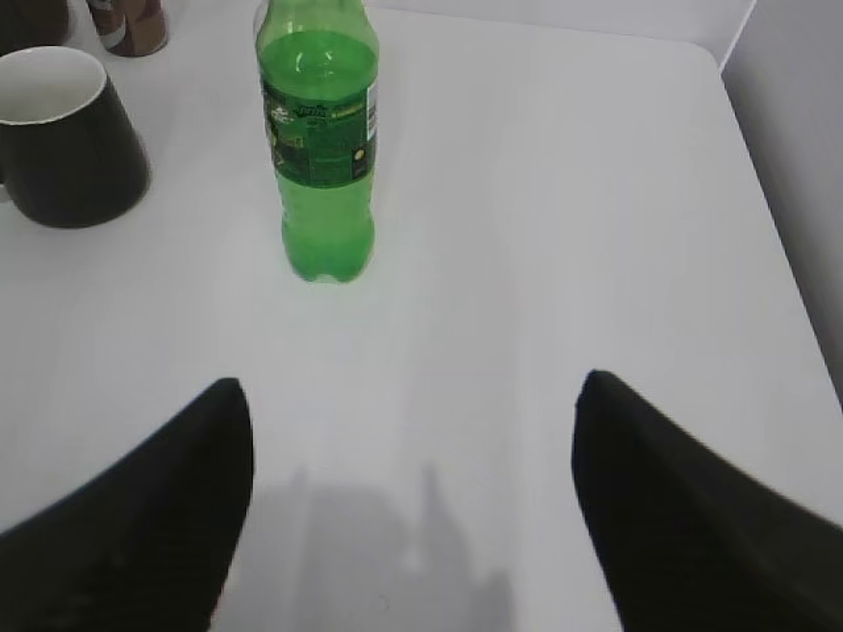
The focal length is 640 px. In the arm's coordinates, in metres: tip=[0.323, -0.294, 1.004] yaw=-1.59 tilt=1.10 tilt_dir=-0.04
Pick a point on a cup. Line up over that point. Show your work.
Cup: at (74, 170)
Spot straight below the gripper: below the picture
Error right in the picture ~ -0.192 m
Error up in the picture ~ 0.244 m
Picture right, in the arm's axes = (cos(yaw), sin(yaw)) = (cos(-1.59), sin(-1.59)) = (-0.019, -1.000)
Picture up, in the arm's axes = (-sin(yaw), cos(yaw)) = (1.000, -0.019)
Move = error right * picture right + error up * picture up = -0.192 * (-0.019, -1.000) + 0.244 * (1.000, -0.019) = (0.248, 0.187) m
Target = tip + move = (0.323, -0.294) + (0.248, 0.187) = (0.571, -0.107) m
Length of the move = sqrt(0.248**2 + 0.187**2) = 0.311 m
Already lined up (within 0.02 m)? 0.311 >= 0.02, so no
